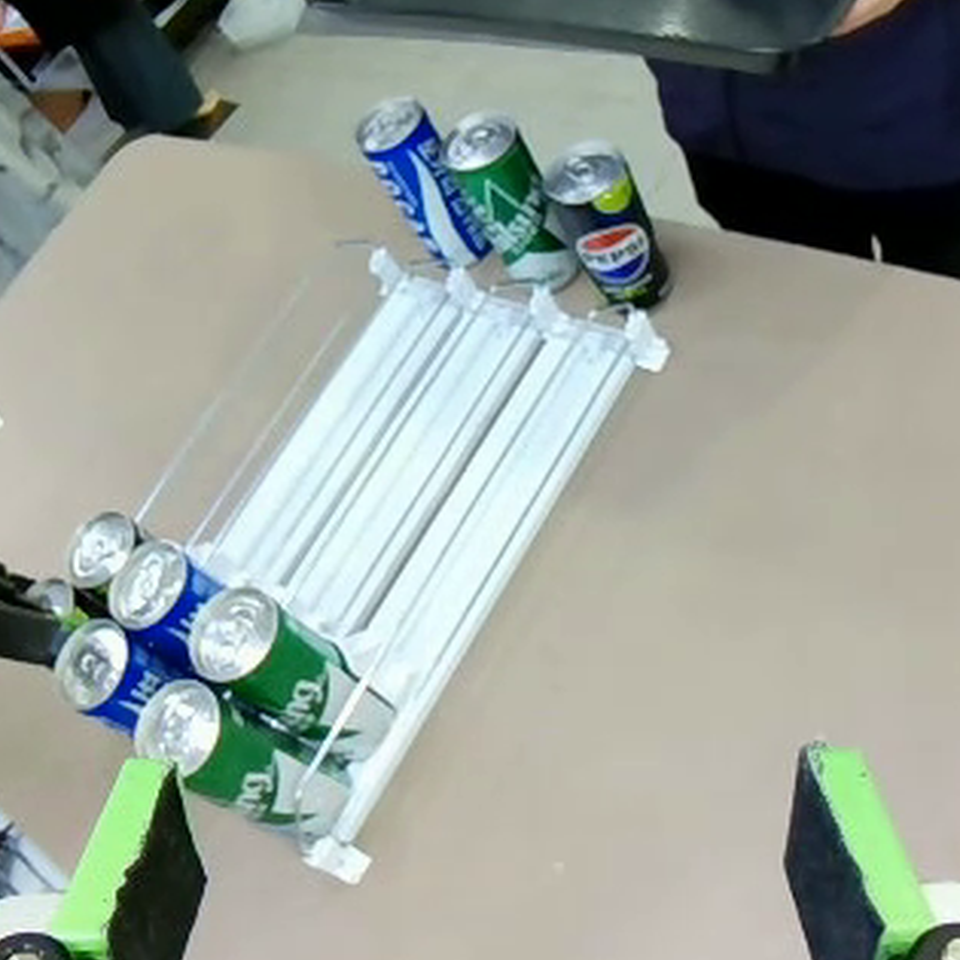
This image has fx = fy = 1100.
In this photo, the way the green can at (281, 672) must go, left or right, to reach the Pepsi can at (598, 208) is right.
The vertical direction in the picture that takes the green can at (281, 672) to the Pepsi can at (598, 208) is up.
